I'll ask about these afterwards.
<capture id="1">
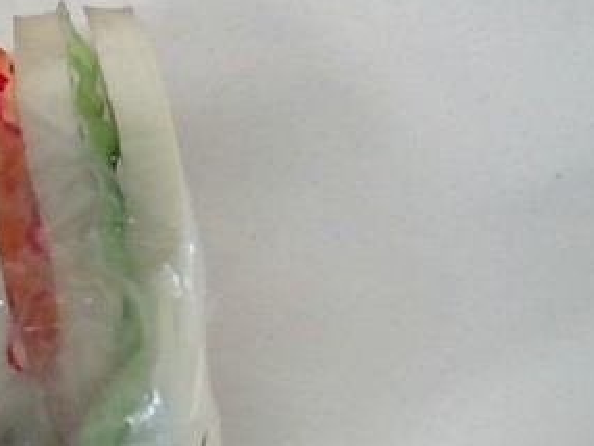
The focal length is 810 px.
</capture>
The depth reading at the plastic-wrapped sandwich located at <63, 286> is 13.5 centimetres.
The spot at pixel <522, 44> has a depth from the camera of 24.1 centimetres.
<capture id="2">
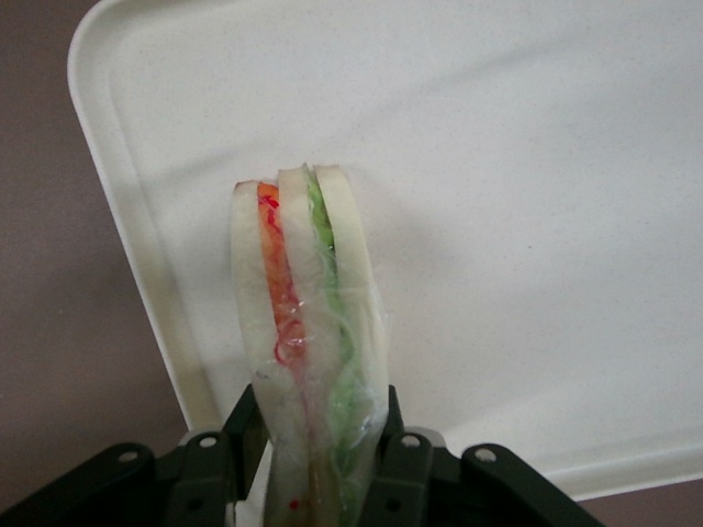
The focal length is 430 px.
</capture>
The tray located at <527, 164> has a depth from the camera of 18.6 centimetres.
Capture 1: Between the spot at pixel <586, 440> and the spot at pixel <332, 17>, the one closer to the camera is the spot at pixel <332, 17>.
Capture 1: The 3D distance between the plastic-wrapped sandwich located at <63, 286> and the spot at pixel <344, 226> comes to 12.4 centimetres.
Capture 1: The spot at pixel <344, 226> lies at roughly 24.7 centimetres from the camera.
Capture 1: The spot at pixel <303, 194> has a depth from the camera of 24.2 centimetres.
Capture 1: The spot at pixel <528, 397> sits 27.2 centimetres from the camera.
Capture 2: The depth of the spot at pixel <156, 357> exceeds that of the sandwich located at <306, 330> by 7.7 centimetres.
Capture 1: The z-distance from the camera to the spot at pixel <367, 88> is 23.7 centimetres.
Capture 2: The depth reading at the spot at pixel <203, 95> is 18.1 centimetres.
